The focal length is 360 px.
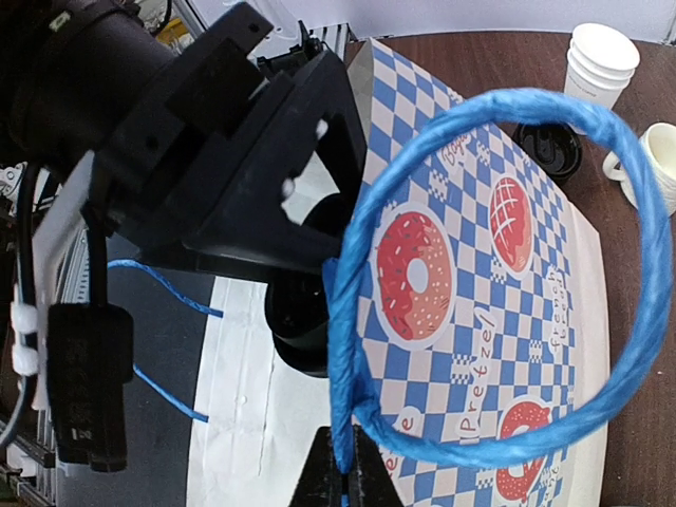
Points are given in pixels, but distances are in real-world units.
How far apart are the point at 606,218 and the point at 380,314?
0.416 metres

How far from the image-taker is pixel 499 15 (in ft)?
1.817

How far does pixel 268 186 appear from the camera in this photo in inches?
3.09

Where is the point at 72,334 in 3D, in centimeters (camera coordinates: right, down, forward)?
(-7.3, 2.3, 7.6)

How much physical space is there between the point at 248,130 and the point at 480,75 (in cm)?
54.4

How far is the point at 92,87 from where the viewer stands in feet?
0.248

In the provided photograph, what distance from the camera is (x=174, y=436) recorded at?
40.3 centimetres

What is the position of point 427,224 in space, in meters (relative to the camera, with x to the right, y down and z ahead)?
(0.033, -0.010, 0.138)

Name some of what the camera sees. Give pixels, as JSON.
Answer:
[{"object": "blue cord handle", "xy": [340, 349]}]

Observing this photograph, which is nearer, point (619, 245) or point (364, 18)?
point (619, 245)

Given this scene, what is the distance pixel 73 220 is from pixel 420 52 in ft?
1.991

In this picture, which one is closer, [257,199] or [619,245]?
[257,199]

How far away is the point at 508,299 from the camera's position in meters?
0.171

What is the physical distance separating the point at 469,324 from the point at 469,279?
0.020 m

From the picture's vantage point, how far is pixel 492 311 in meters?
0.159

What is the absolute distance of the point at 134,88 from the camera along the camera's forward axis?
0.083 m

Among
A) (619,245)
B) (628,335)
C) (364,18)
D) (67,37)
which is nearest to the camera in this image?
(67,37)

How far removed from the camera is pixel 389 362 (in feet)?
0.370
